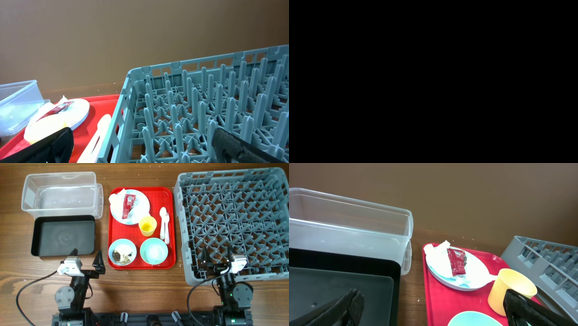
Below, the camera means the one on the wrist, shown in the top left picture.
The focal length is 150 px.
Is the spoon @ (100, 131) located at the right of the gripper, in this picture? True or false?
False
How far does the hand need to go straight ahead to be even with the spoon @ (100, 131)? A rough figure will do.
8 in
